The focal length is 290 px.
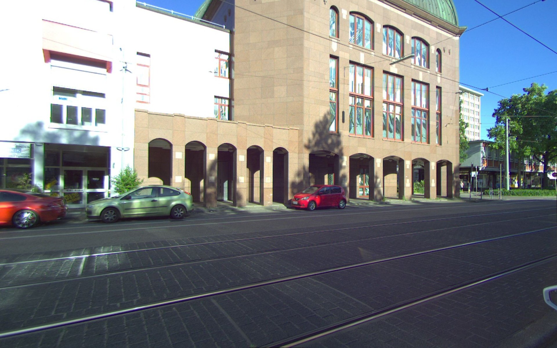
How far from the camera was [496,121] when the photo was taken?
45136 mm

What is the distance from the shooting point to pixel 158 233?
9819mm

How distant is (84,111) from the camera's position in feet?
43.5

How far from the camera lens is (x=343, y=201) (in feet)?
58.8

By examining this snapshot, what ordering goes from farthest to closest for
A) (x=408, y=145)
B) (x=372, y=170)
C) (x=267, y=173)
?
(x=408, y=145)
(x=372, y=170)
(x=267, y=173)

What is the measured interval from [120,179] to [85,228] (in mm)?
2938

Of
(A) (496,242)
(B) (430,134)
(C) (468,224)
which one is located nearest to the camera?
(A) (496,242)

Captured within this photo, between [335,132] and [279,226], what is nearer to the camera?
[279,226]

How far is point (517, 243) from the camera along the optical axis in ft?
22.7

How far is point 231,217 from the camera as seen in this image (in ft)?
46.4

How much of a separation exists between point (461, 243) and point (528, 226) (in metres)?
4.30

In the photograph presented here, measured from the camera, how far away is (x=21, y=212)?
1000 cm

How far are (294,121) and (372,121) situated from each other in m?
7.51

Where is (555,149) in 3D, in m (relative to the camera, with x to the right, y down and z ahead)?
(45.85, -4.27, 47.55)

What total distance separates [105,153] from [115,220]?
6.18 meters

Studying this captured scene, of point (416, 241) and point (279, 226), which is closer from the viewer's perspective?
point (416, 241)

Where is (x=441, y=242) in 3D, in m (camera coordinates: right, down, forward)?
(4.04, 1.60, 7.16)

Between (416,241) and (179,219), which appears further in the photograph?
(179,219)

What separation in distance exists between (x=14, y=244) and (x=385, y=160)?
26925 millimetres

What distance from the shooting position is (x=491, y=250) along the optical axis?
6274 millimetres

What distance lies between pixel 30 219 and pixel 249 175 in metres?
12.4

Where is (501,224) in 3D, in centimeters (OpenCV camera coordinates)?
(802, 168, 1037)

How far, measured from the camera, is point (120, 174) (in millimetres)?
13638
